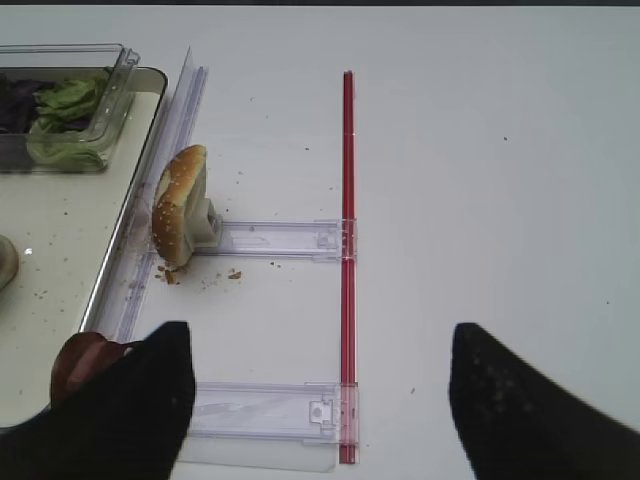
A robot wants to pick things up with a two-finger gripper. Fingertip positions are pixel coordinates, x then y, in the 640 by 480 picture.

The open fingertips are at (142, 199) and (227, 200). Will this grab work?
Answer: Yes

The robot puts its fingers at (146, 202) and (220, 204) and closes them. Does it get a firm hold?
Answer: Yes

